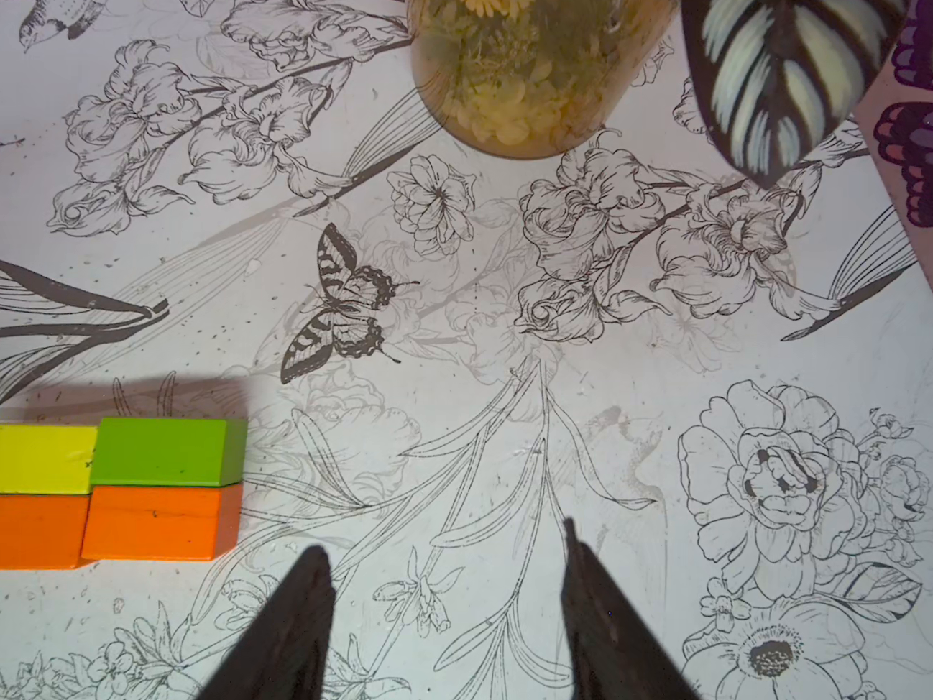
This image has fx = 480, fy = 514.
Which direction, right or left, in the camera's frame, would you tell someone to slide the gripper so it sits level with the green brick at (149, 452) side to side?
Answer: Left
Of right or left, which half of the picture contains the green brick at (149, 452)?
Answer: Left
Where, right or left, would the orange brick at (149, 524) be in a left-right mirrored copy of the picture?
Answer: Right
